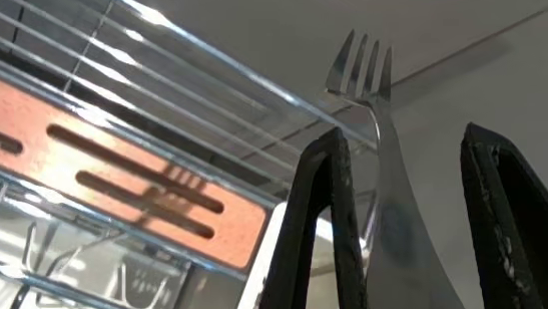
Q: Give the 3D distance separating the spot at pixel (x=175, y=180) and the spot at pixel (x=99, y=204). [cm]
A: 4.7 centimeters
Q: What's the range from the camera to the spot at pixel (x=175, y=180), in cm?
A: 41.5 centimeters
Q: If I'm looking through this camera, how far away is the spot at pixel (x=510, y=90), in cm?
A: 43.3 centimeters
